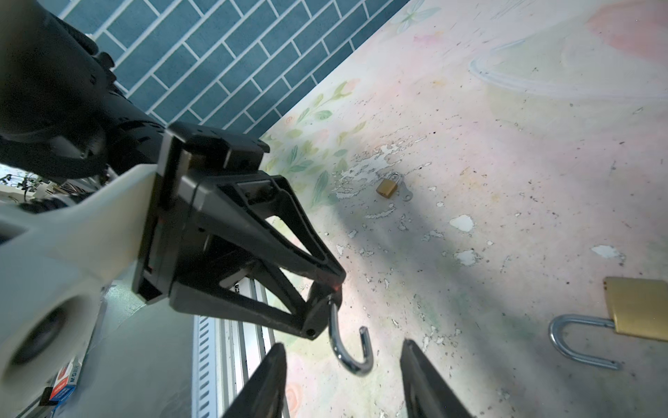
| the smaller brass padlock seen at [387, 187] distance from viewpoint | 30cm |
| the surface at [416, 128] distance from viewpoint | 34cm |
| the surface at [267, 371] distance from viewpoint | 8cm |
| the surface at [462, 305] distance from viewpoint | 21cm |
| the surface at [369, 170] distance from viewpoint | 34cm |
